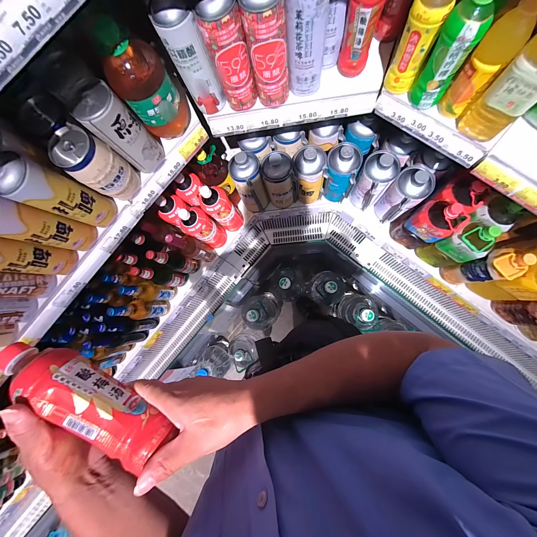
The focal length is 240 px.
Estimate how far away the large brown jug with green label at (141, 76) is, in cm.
52.3
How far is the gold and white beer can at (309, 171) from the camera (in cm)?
84.5
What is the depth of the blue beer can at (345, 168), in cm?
83.2
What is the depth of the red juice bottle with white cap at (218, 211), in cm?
85.1
